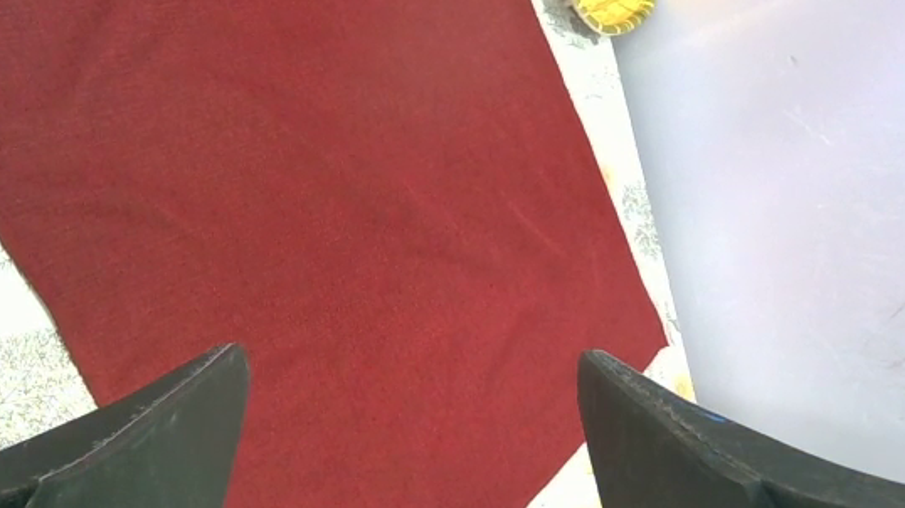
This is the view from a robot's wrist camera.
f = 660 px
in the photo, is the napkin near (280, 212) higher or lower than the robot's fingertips The napkin near (280, 212) is higher in the photo.
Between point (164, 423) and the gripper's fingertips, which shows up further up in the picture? In the picture, the gripper's fingertips appear further up.
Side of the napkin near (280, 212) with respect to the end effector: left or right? Easy: left.
